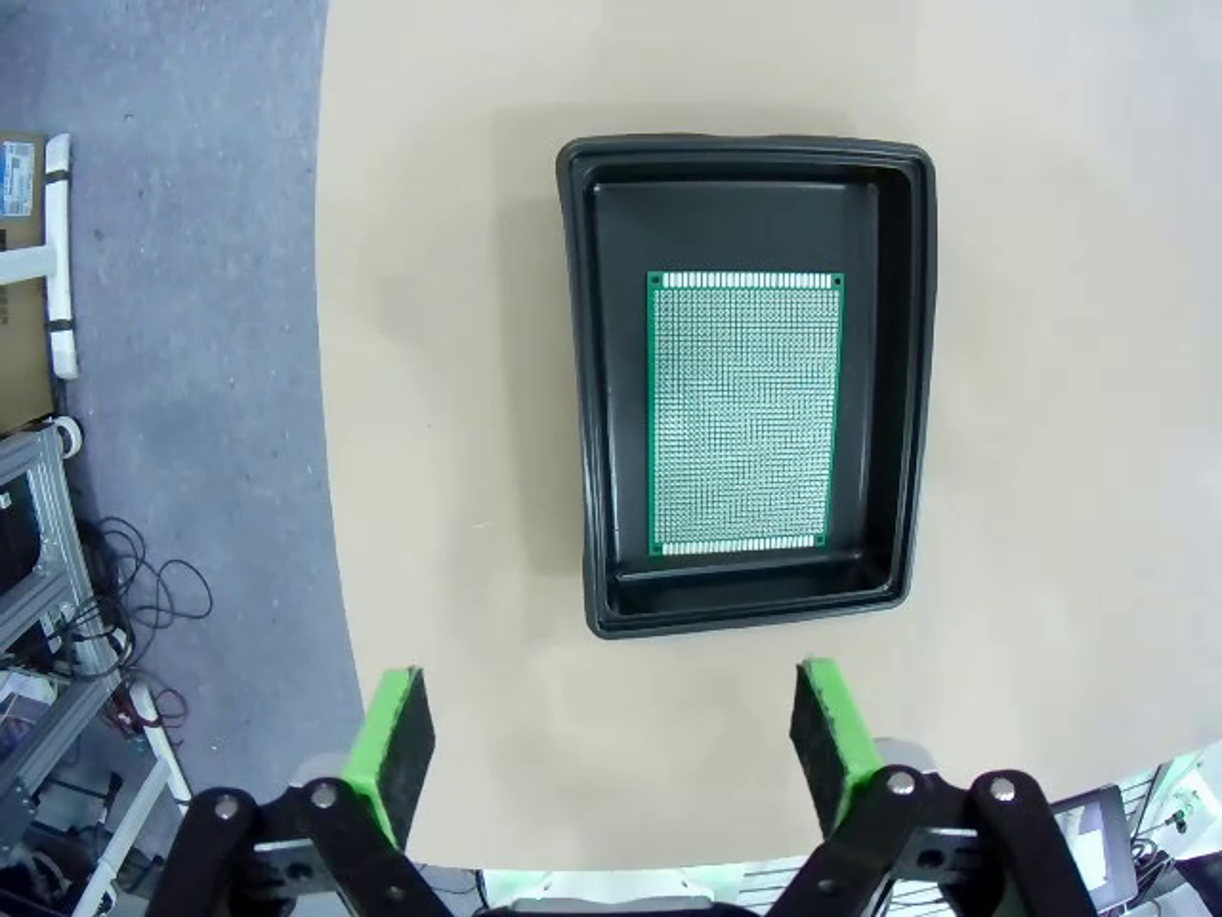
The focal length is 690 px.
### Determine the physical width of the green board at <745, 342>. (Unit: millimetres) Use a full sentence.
The green board at <745, 342> is roughly 78 millimetres across.

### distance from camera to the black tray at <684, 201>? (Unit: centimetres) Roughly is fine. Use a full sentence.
The depth of the black tray at <684, 201> is 24 centimetres.

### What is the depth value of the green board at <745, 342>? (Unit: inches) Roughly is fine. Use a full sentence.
The green board at <745, 342> has a depth from the camera of 10 inches.

